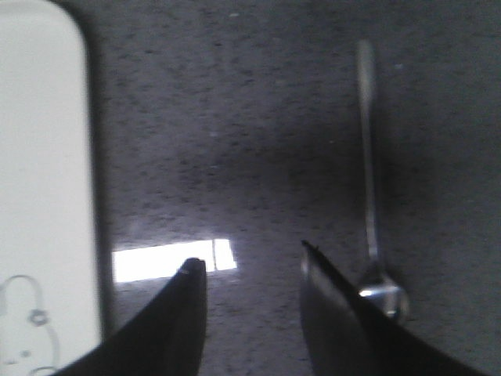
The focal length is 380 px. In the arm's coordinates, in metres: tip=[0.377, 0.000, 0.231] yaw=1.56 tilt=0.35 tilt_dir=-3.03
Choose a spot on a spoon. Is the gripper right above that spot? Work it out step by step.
Spoon: pixel (380, 289)
Spot straight below the gripper: (265, 229)
Gap right in the picture: about 0.068 m
Gap up in the picture: about -0.039 m
Picture right, in the arm's axes = (cos(yaw), sin(yaw)) = (cos(1.56), sin(1.56)) = (0.011, 1.000)
Picture up, in the arm's axes = (-sin(yaw), cos(yaw)) = (-1.000, 0.011)
Move = gap right * picture right + gap up * picture up = 0.068 * (0.011, 1.000) + (-0.039) * (-1.000, 0.011) = (0.040, 0.068) m
New position = tip + move = (0.377, 0.000) + (0.040, 0.068) = (0.417, 0.068) m
Length of the move = sqrt(0.040^2 + 0.068^2) = 0.079 m
Lined up (within 0.02 m)? 0.079 >= 0.02, so no
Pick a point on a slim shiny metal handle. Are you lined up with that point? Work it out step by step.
Slim shiny metal handle: pixel (365, 51)
Spot straight below the gripper: (265, 229)
Gap right in the picture: about 0.062 m
Gap up in the picture: about 0.104 m
Picture right, in the arm's axes = (cos(yaw), sin(yaw)) = (cos(1.56), sin(1.56)) = (0.011, 1.000)
Picture up, in the arm's axes = (-sin(yaw), cos(yaw)) = (-1.000, 0.011)
Move = gap right * picture right + gap up * picture up = 0.062 * (0.011, 1.000) + 0.104 * (-1.000, 0.011) = (-0.103, 0.063) m
New position = tip + move = (0.377, 0.000) + (-0.103, 0.063) = (0.274, 0.063) m
Length of the move = sqrt((-0.103)^2 + 0.063^2) = 0.121 m
Lined up (within 0.02 m)? 0.121 >= 0.02, so no
